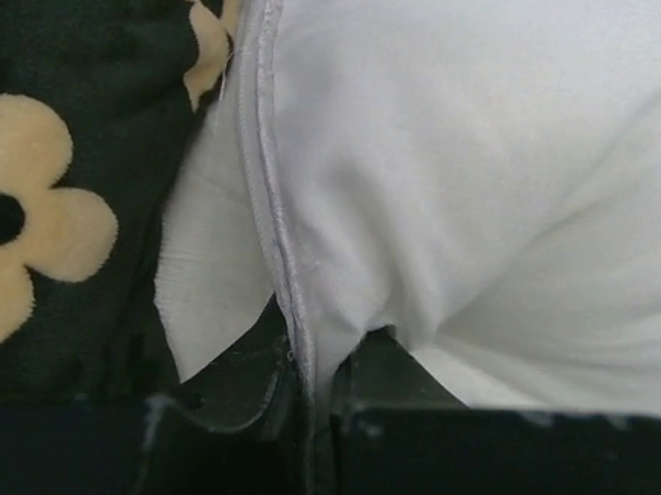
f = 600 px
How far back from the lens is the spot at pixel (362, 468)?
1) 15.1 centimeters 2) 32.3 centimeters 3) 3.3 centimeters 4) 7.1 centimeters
3
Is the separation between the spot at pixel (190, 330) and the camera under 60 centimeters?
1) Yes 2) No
1
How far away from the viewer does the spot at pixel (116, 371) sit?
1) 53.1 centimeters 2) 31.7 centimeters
2
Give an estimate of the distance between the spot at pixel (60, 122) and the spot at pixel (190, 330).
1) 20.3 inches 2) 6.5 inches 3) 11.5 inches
2
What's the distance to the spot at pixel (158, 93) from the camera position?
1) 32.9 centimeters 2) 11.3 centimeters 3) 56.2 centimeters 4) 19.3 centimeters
1
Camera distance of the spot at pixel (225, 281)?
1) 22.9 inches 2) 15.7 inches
2
